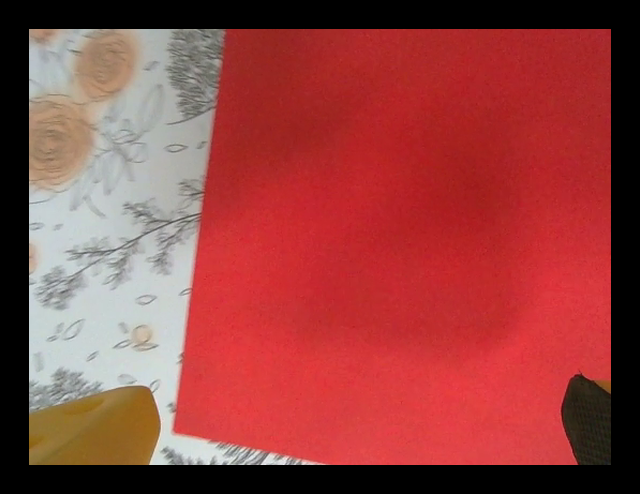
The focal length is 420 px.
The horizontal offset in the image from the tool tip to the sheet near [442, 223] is 3.0 centimetres right.
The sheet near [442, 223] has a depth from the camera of 15.3 centimetres.
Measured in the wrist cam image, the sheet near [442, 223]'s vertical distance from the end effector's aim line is 1.3 centimetres up.
